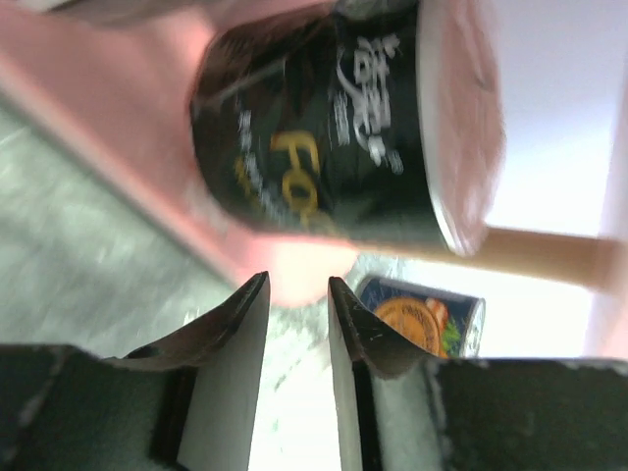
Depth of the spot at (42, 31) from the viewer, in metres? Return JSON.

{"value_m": 0.117}

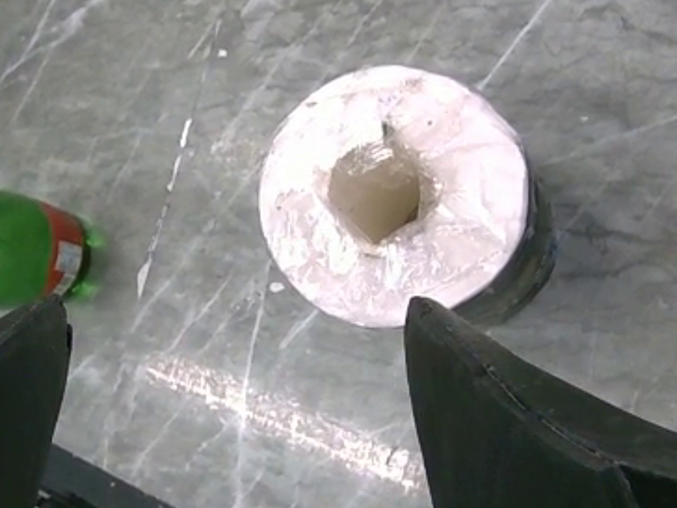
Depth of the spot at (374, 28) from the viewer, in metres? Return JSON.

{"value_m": 0.389}

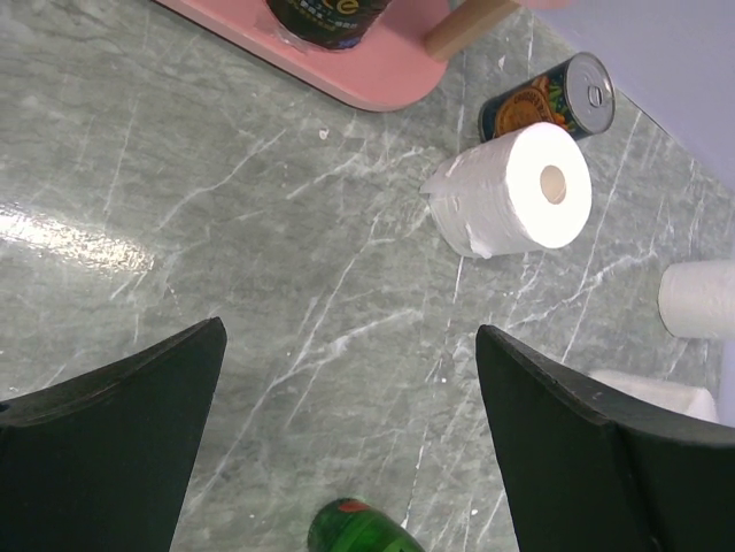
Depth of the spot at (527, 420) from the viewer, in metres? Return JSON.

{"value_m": 0.102}

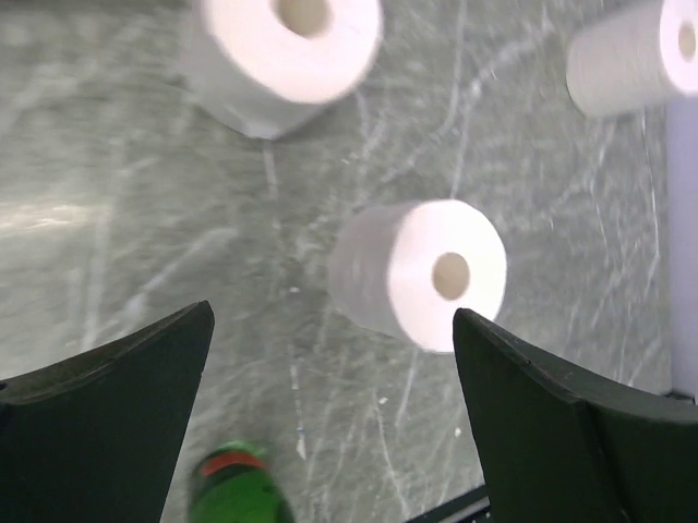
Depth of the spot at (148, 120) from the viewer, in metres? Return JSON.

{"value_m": 0.305}

